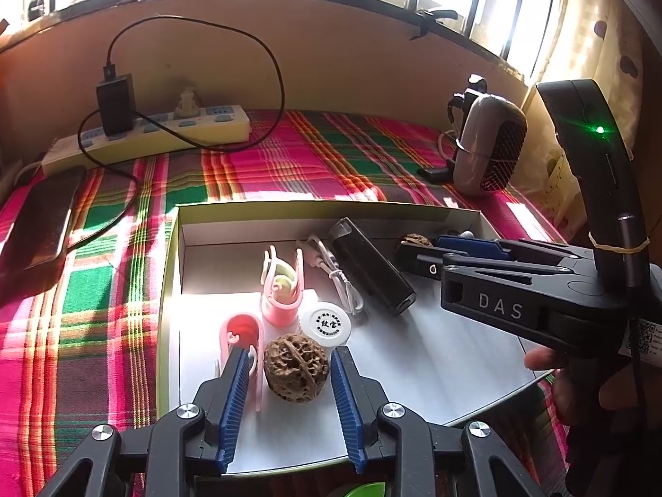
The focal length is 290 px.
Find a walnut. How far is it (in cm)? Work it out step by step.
Location: (296, 367)
Opposite edges: (297, 333), (297, 402)
Size in the image = 402 - 333 = 69 px
Real size ≈ 3.1 cm
Distance from the camera = focal length × real size / size in the image = 290 × 3.1 / 69 = 13.0 cm
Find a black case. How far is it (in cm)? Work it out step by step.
Location: (371, 266)
Opposite edges: (357, 279), (383, 255)
Size in the image = √((383 - 357)² + (279 - 255)²) = 35 px
Real size ≈ 2.1 cm
Distance from the camera = focal length × real size / size in the image = 290 × 2.1 / 35 = 17.4 cm
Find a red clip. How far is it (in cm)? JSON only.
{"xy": [240, 330], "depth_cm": 13.8}
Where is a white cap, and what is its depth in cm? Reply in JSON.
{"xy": [326, 326], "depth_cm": 14.2}
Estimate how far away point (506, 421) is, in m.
0.131
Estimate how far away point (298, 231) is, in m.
0.193
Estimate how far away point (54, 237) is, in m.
0.169
